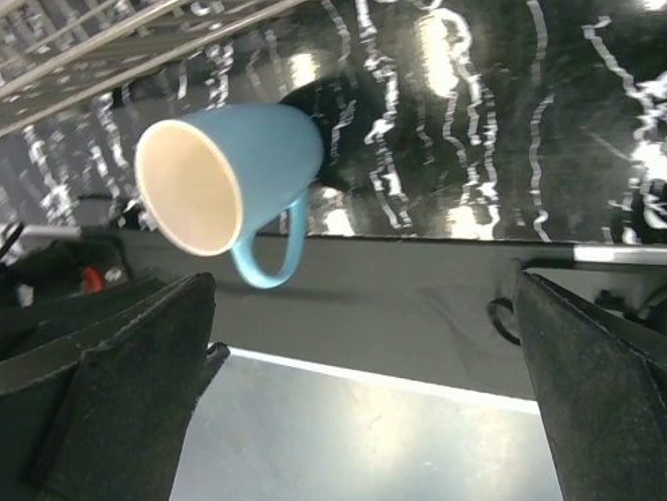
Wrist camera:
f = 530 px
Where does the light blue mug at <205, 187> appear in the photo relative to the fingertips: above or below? Above.
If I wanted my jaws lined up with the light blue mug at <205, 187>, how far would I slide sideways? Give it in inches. Left by 4 in.
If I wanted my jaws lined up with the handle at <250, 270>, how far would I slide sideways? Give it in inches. Left by 3 in.
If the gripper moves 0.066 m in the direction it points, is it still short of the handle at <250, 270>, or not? Yes.
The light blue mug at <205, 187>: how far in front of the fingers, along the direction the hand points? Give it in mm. About 156 mm.
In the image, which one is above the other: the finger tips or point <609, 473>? The finger tips.
